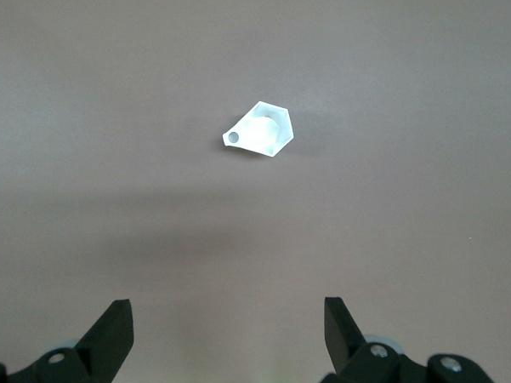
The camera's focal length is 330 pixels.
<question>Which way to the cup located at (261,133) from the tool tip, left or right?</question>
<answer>right</answer>
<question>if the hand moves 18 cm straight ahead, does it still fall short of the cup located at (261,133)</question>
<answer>yes</answer>
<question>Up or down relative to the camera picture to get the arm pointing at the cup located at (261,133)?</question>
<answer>up</answer>
